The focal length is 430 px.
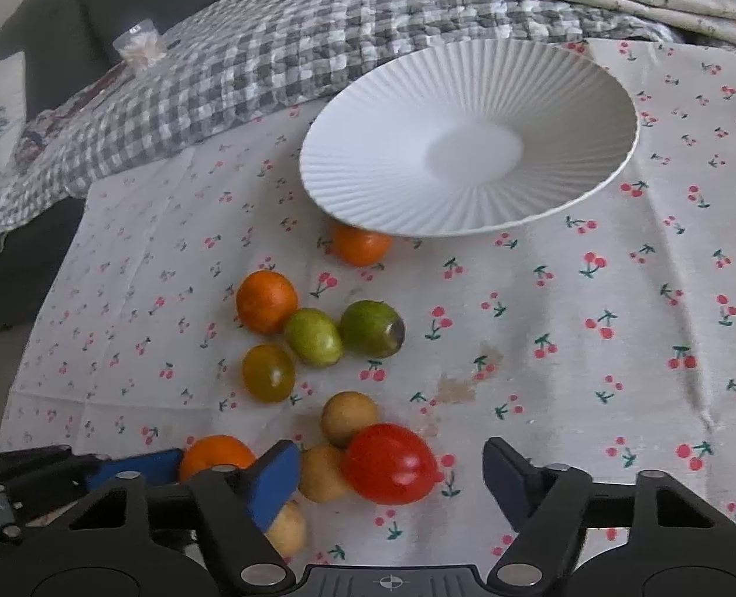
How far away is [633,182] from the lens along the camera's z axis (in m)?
0.23

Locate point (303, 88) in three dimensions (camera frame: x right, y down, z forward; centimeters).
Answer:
(-6.3, -20.3, 38.4)

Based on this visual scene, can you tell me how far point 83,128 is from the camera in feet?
1.68

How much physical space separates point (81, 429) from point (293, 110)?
34.0 cm

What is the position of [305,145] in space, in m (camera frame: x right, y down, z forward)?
(-0.043, -0.104, 0.283)

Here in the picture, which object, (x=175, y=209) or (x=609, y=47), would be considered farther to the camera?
(x=175, y=209)

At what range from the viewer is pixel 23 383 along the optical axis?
1.159 feet

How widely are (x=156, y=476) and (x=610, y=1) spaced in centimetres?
49.1

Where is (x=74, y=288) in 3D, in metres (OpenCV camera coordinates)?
(-0.317, -0.019, 0.395)

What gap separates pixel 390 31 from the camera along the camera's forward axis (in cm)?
35.3

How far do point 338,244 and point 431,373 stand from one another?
9.7 cm

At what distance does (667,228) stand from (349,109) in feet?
0.76

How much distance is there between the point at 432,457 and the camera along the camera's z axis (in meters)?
0.17

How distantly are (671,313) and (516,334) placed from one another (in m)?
0.08

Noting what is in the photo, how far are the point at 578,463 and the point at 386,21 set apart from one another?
0.40 metres

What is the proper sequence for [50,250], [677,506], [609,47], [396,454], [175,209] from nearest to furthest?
[677,506] → [396,454] → [609,47] → [175,209] → [50,250]

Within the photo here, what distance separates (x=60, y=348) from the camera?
34.9cm

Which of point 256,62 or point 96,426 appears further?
point 256,62

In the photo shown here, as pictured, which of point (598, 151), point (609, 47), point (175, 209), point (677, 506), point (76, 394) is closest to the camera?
point (677, 506)

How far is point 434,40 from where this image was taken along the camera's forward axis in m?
0.34

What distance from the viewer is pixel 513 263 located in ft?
0.73

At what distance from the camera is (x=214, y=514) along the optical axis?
0.07 meters

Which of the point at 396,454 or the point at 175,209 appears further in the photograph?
the point at 175,209
